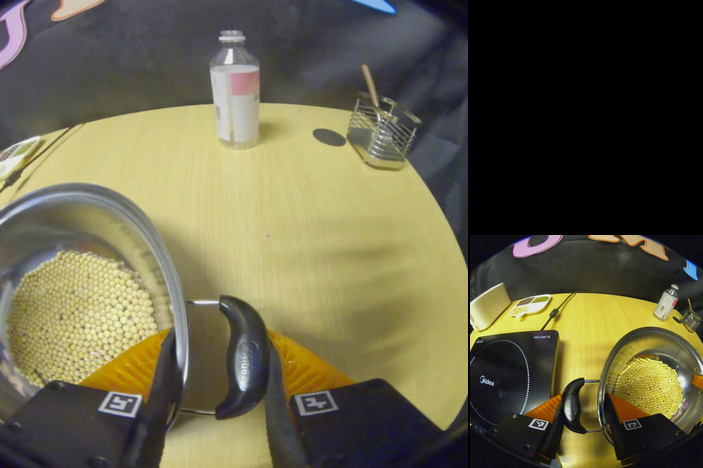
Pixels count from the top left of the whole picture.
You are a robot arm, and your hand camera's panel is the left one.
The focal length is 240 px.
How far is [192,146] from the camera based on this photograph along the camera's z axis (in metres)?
0.314

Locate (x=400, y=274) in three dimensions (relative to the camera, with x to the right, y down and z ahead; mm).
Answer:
(175, 46, 200)

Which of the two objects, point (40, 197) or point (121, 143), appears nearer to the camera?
point (40, 197)

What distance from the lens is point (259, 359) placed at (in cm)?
9.9

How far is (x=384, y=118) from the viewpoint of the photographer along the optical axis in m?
0.242

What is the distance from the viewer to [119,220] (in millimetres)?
161

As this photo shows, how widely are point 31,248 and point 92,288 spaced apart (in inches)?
3.53

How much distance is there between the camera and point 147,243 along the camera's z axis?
0.146 metres

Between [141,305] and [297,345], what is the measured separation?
126 mm

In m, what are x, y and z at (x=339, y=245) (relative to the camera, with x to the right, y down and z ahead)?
(0.105, 0.012, 0.221)

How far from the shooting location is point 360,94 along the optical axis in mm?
277

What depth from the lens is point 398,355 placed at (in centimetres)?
15.2

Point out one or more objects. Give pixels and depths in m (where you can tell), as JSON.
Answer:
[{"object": "bottle", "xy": [235, 98], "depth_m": 0.244}, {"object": "wire holder", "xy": [381, 135]}]

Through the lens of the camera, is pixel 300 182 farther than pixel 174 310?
Yes

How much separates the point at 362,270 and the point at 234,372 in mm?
168

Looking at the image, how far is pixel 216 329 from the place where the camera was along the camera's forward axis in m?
0.173

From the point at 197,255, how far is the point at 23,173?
391 mm

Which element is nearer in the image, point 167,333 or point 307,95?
point 167,333
